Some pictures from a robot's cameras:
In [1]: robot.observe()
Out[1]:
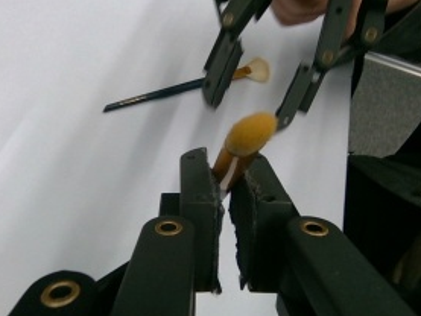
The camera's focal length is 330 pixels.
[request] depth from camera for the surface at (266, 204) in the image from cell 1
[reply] 8.0 centimetres
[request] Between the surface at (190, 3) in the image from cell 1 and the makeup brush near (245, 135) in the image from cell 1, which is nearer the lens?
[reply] The makeup brush near (245, 135) in the image from cell 1
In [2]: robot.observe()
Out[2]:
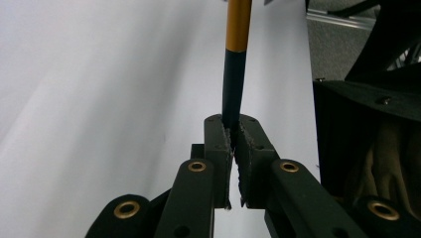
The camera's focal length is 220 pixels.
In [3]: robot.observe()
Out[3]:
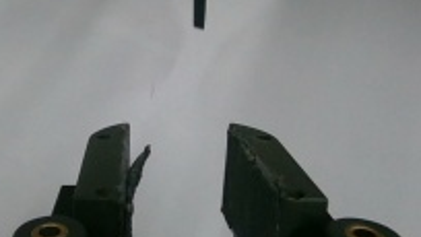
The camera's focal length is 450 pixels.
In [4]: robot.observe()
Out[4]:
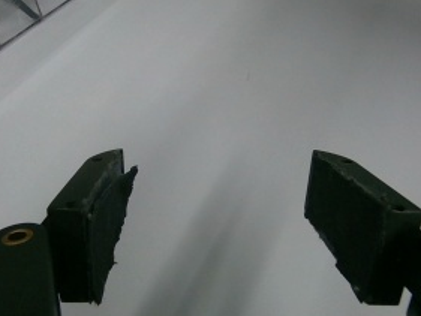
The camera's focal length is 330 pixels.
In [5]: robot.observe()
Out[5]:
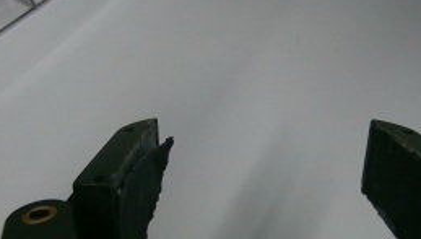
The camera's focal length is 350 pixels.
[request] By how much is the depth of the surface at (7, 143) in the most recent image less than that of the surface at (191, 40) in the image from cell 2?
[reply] 4.9 centimetres
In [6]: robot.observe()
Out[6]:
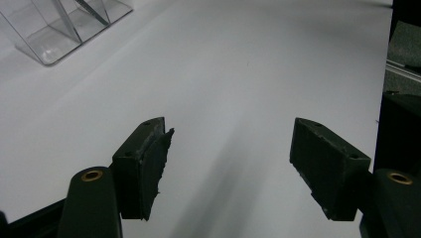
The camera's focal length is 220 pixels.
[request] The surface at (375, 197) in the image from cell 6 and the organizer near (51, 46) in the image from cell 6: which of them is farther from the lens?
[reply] The organizer near (51, 46) in the image from cell 6
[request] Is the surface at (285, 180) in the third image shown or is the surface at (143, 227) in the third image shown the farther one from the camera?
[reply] The surface at (143, 227) in the third image shown
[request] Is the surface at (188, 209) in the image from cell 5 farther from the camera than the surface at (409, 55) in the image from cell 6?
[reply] No
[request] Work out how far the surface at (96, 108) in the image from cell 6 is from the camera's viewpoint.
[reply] 19.6 centimetres
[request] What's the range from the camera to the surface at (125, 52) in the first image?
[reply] 31.1 centimetres
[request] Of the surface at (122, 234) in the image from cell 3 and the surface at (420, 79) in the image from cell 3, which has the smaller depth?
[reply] The surface at (122, 234) in the image from cell 3
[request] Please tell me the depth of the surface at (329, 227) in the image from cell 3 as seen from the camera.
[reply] 7.7 centimetres
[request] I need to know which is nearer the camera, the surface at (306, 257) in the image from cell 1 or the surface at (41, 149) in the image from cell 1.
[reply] The surface at (306, 257) in the image from cell 1
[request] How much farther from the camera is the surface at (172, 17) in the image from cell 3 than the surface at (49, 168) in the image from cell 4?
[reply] 6.1 centimetres
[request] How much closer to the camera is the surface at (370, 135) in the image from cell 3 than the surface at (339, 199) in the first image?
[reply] 5.5 centimetres
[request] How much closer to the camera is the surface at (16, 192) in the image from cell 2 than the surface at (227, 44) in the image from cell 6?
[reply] 8.5 centimetres
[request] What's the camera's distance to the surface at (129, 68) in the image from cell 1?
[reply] 30.2 centimetres
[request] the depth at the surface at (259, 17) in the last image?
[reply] 28.2 centimetres
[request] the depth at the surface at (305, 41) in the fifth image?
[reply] 23.8 centimetres
